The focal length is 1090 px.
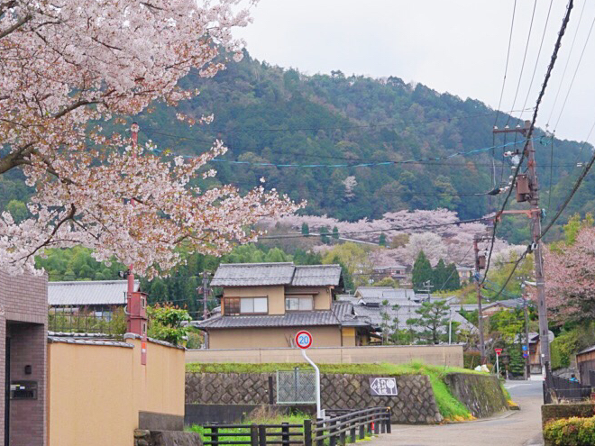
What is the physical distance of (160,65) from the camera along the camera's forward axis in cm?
1401

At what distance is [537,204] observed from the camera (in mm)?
38654

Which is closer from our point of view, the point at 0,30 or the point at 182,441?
the point at 0,30

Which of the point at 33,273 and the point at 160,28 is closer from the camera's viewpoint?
the point at 160,28

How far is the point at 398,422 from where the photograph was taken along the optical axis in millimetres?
45410

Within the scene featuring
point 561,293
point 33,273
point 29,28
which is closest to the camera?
point 29,28

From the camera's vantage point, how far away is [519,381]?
83.2 metres

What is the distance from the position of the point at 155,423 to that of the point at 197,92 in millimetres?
10617

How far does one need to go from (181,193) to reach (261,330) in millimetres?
42913

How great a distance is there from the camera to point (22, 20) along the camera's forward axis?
1252 cm

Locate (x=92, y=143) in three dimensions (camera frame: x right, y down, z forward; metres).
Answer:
(-2.65, -1.02, 13.92)

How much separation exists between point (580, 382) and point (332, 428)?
31429mm

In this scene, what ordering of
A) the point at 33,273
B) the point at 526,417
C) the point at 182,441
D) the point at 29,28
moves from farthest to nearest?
1. the point at 526,417
2. the point at 182,441
3. the point at 33,273
4. the point at 29,28

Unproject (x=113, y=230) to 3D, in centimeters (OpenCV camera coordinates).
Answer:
(-233, 10, 1368)

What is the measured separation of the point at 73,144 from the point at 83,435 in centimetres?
991

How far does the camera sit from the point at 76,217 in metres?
14.2

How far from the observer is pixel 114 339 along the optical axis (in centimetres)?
2344

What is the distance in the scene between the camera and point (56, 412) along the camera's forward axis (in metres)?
20.9

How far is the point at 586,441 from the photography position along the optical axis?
77.6 feet

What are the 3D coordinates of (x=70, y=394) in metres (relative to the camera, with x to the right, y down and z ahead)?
(-4.45, 3.36, 21.41)

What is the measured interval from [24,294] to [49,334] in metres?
1.40

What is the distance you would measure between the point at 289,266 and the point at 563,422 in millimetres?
38640

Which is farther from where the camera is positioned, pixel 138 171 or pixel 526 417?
pixel 526 417
